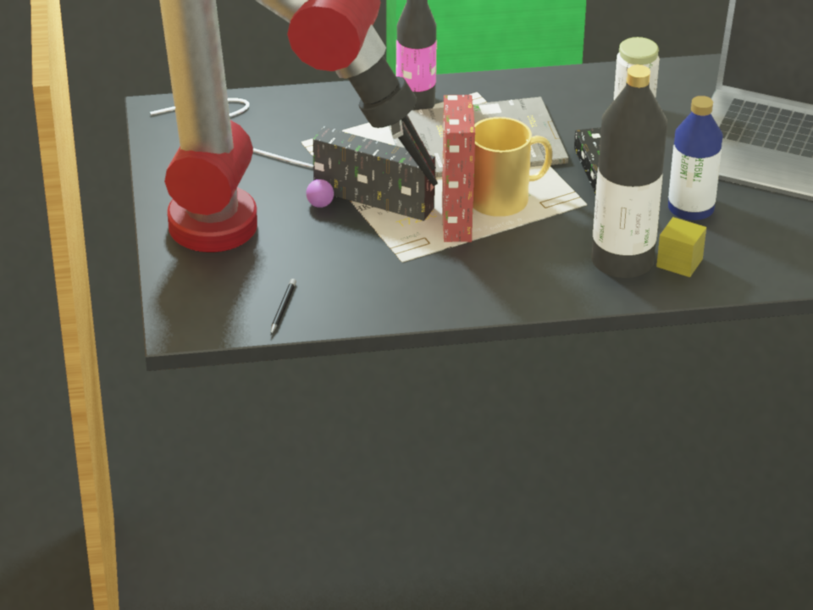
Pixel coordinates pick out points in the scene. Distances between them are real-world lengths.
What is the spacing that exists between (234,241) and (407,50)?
0.436 metres

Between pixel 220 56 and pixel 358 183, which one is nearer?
pixel 220 56

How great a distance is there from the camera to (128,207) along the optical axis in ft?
15.420

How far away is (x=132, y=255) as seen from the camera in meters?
4.568

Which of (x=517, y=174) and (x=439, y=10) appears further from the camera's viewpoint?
(x=439, y=10)

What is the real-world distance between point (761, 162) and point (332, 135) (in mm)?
641

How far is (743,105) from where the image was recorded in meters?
3.375

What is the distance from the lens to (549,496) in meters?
4.012

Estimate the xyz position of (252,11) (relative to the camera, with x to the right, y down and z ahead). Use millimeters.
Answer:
(-372, -711, 5329)

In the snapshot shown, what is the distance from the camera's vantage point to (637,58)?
327.5 centimetres

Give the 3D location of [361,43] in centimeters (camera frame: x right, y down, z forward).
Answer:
(-5.8, -33.6, 282.9)

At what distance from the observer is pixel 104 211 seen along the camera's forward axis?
4688 mm

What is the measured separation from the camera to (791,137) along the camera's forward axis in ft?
10.851

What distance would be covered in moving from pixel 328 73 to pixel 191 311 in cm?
219.5

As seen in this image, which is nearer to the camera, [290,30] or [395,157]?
[290,30]

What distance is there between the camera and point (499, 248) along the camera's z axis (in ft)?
10.199

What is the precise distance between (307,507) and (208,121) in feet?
3.852
